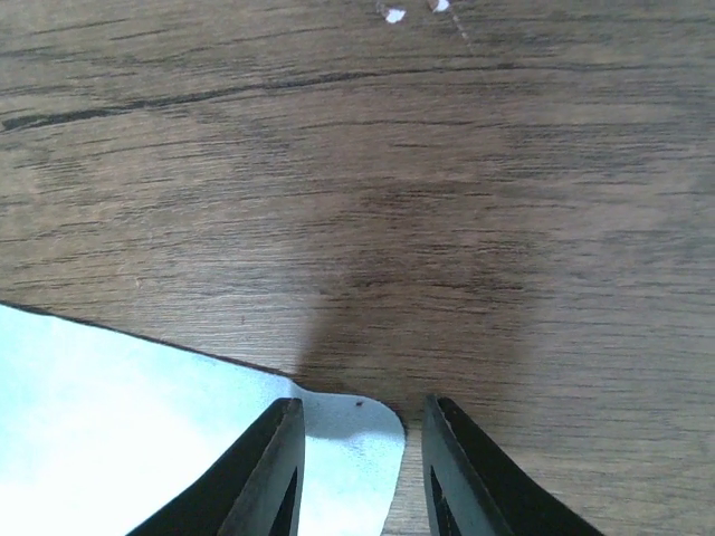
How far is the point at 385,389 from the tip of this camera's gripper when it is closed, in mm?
9

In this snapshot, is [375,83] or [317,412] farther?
[317,412]

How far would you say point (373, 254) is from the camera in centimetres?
8.8

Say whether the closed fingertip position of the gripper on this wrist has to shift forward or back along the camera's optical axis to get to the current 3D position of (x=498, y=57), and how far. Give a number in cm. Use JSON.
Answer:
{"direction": "back", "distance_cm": 1.9}

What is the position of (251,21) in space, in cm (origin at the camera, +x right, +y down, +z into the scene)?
(-1.9, -4.5, 7.9)

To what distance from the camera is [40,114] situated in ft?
0.291

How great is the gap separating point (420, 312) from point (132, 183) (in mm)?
66

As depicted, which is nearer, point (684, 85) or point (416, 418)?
point (684, 85)

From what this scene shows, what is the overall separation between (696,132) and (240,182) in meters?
0.084

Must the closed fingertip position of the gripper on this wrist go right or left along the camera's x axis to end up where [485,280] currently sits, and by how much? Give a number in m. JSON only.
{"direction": "right", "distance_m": 0.024}

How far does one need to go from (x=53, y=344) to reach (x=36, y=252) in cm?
2.3

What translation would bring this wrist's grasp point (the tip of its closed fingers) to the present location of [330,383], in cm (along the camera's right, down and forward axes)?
(-0.7, -0.9, 0.2)

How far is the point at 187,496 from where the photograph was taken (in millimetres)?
57

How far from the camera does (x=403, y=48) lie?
77mm

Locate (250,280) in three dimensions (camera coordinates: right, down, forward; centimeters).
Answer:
(-2.2, 0.3, 9.3)

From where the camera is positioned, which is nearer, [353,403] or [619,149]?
[619,149]

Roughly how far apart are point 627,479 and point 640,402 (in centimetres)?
1.9

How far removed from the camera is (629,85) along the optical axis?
0.245 feet

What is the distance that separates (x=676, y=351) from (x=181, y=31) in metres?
0.114

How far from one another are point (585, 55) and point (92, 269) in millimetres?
108

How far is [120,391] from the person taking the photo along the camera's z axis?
105 millimetres

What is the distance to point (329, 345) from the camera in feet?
0.311

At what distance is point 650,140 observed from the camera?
0.251 ft

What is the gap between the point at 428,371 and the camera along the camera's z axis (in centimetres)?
9.4

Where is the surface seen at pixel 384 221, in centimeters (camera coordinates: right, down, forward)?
(0.6, -0.9, 8.6)
